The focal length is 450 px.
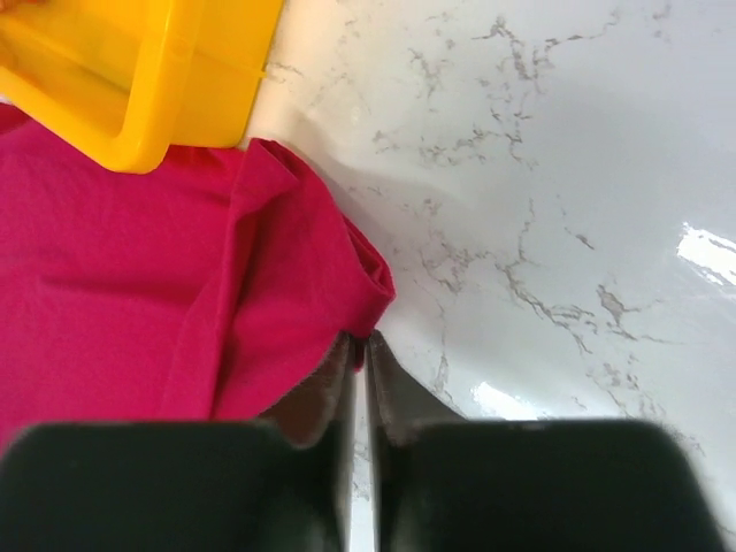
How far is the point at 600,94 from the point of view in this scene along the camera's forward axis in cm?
13.8

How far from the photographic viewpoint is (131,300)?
246 millimetres

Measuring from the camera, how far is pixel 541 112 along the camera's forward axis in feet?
0.481

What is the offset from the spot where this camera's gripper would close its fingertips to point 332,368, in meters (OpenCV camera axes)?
(-0.006, 0.001, -0.042)

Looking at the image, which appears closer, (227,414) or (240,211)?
(240,211)

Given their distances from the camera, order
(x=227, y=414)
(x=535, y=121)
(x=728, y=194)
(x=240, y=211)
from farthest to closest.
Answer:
1. (x=227, y=414)
2. (x=240, y=211)
3. (x=535, y=121)
4. (x=728, y=194)

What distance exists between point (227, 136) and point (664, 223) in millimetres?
168

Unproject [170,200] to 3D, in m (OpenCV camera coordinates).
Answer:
(-0.099, -0.039, 0.228)

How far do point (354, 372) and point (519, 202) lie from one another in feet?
0.288

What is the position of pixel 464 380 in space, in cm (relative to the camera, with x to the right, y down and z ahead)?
(3.7, 3.9, 17.1)

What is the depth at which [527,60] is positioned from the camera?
14.7 centimetres

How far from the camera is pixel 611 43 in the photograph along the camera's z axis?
0.443ft

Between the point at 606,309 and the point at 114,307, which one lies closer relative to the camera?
the point at 606,309

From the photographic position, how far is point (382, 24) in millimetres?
169

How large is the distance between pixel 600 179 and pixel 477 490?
0.136 metres

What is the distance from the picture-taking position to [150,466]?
3.2 centimetres

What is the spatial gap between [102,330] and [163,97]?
0.560ft

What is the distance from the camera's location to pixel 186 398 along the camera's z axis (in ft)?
0.748

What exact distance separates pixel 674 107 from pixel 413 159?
0.271 feet

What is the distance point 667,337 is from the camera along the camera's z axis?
137mm

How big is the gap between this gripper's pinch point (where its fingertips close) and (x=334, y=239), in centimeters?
4.3

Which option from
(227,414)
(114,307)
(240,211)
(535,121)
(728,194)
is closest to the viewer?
(728,194)

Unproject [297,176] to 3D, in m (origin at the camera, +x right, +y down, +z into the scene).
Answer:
(-0.028, -0.041, 0.184)

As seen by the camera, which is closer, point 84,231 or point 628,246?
point 628,246

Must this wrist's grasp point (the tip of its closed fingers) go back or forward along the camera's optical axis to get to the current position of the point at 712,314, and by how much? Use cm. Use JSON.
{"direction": "back", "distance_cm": 1.8}

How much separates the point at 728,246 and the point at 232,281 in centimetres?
17.8

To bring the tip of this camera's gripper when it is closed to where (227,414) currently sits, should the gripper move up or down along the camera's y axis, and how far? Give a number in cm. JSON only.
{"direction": "down", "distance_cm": 4.5}
